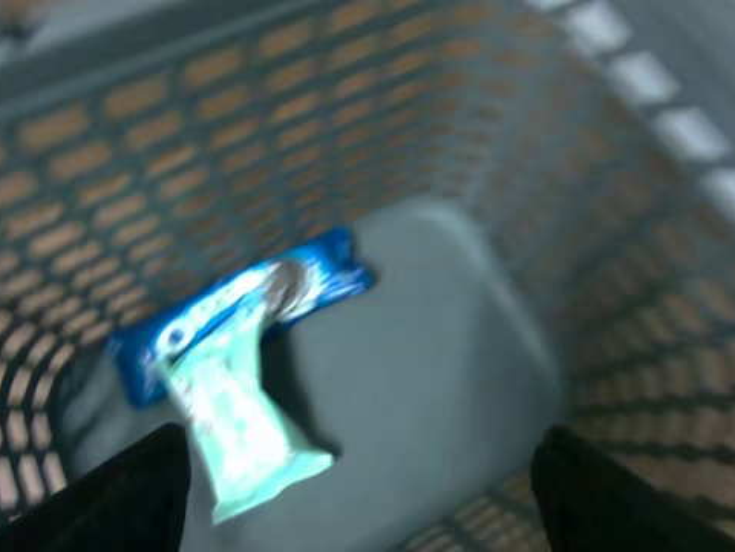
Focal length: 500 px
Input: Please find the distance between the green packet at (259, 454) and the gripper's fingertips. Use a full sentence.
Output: The gap between the jaw tips and the green packet at (259, 454) is about 26.8 centimetres.
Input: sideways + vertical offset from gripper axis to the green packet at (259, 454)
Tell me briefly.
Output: Move 6.9 centimetres to the left and 18.6 centimetres down.
